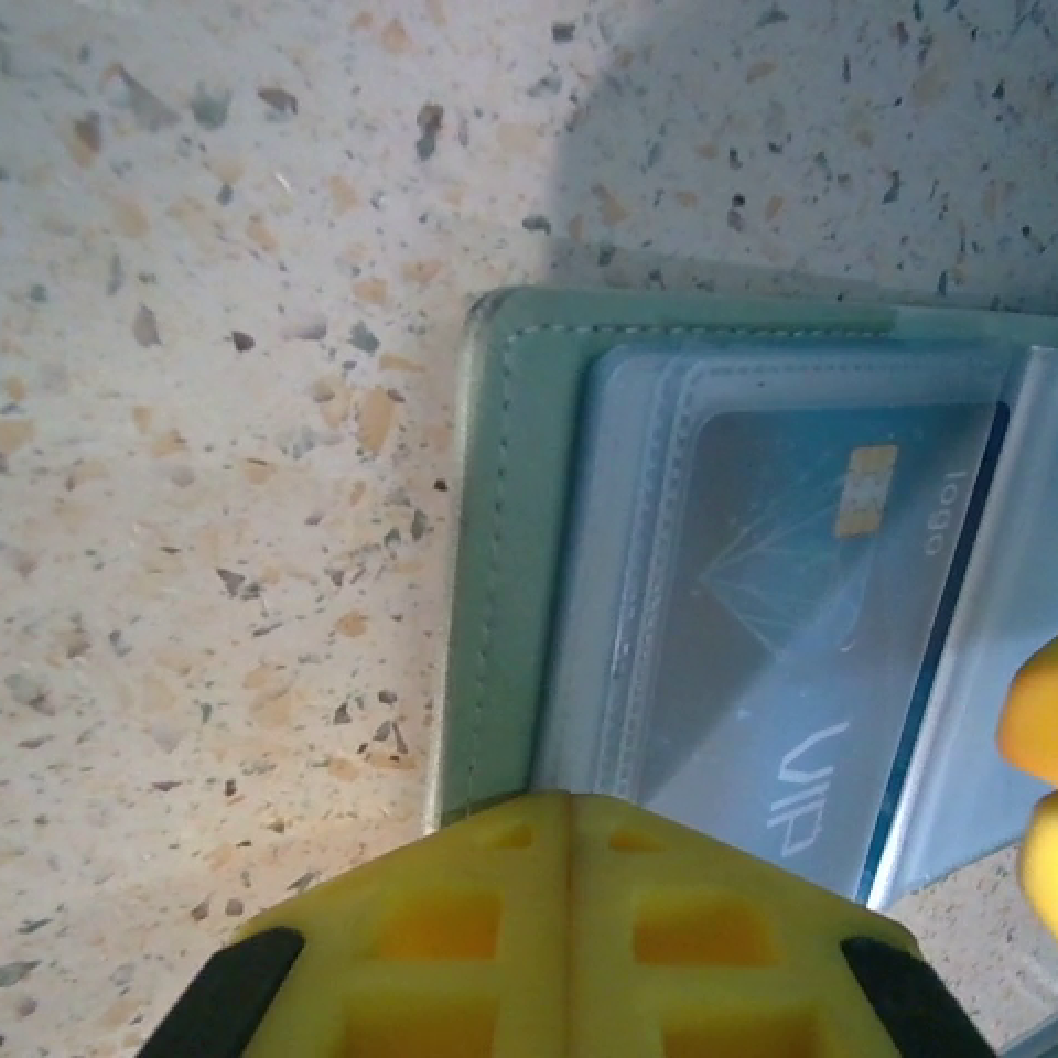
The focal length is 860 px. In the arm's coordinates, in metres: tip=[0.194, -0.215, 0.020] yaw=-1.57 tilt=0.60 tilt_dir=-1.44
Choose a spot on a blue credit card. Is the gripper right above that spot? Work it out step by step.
Blue credit card: pixel (818, 523)
Going straight down, the gripper lands at: (518, 788)
Error right in the picture ≈ 0.034 m
Error up in the picture ≈ 0.030 m
Picture right, in the arm's axes = (cos(yaw), sin(yaw)) = (cos(-1.57), sin(-1.57)) = (0.001, -1.000)
Picture up, in the arm's axes = (-sin(yaw), cos(yaw)) = (1.000, 0.001)
Move = error right × picture right + error up × picture up = 0.034 × (0.001, -1.000) + 0.030 × (1.000, 0.001) = (0.030, -0.034) m
New position = tip + move = (0.194, -0.215) + (0.030, -0.034) = (0.224, -0.249) m
Length of the move = √(0.030² + (-0.034)²) = 0.045 m
Lined up (within 0.02 m)? 0.045 ≥ 0.02, so no
